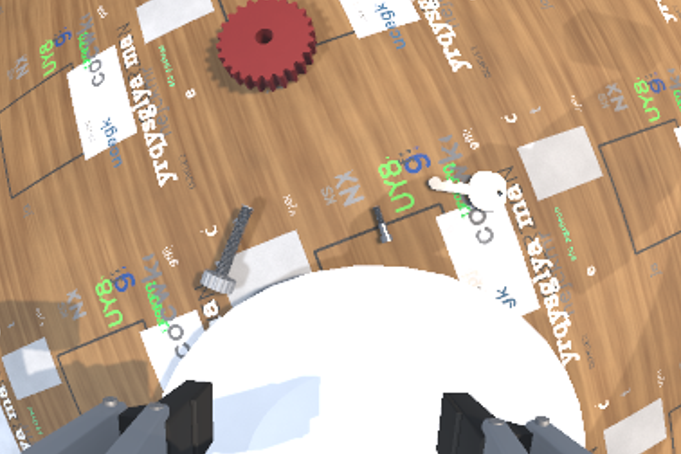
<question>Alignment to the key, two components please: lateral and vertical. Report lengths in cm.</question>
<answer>right by 8 centimetres, up by 9 centimetres</answer>
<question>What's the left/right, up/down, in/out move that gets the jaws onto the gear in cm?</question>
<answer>left by 3 centimetres, up by 17 centimetres, forward by 9 centimetres</answer>
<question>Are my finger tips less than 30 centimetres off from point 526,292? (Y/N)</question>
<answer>Y</answer>
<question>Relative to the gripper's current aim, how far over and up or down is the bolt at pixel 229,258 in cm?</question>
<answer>left by 5 centimetres, up by 6 centimetres</answer>
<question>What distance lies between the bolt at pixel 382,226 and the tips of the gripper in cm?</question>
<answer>12 centimetres</answer>
